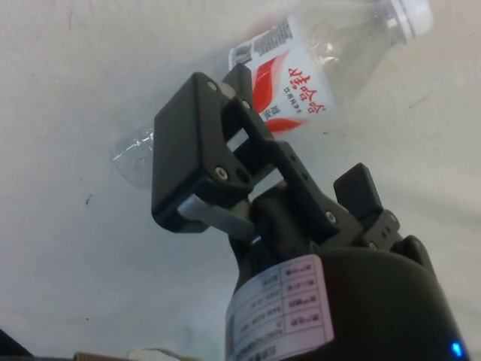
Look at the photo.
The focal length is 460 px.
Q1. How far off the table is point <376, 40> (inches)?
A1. 1.7 in

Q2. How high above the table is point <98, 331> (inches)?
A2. 0.0 in

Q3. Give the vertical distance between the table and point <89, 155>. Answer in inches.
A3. 0.0 in

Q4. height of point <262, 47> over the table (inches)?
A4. 1.6 in

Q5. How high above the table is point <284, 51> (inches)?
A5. 2.1 in

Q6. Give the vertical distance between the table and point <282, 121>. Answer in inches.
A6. 2.5 in

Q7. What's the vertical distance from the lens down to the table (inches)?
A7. 12.1 in

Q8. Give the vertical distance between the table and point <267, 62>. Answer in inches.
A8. 2.1 in

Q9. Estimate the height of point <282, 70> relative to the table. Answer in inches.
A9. 2.3 in

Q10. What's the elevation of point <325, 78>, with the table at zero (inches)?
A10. 2.4 in

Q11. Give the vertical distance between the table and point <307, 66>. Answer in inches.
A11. 2.4 in

